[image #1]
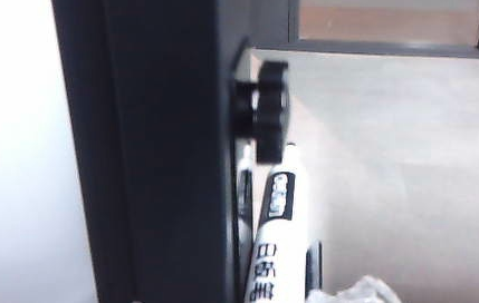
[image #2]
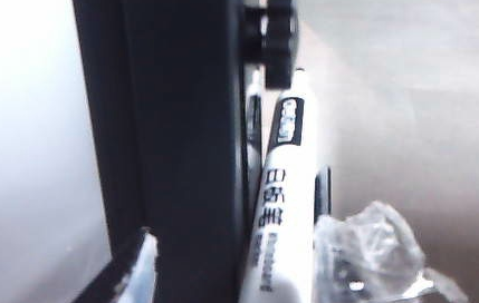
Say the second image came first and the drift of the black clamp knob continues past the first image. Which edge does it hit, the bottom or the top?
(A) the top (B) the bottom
(B) the bottom
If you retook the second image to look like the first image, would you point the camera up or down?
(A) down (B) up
(B) up
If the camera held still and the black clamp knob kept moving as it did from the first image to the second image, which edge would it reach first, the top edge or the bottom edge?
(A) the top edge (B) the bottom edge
(A) the top edge
